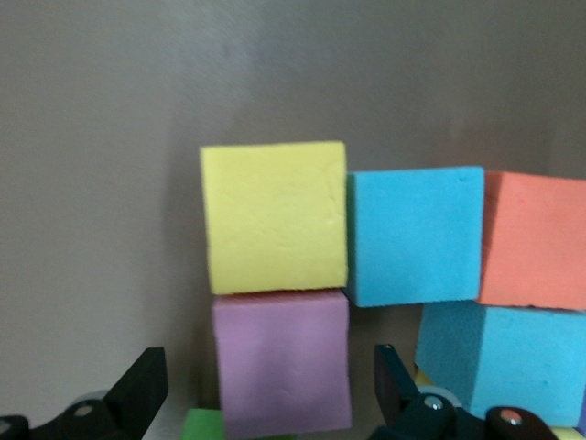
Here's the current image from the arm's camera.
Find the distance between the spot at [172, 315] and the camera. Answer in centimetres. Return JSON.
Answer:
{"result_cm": 21.2}
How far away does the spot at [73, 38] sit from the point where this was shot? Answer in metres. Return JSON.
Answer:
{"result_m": 0.186}
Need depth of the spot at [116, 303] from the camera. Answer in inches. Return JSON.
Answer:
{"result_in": 8.2}
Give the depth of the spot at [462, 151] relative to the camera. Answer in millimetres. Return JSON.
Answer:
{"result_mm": 217}
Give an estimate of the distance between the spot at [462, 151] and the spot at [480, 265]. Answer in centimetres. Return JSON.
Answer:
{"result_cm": 8.4}
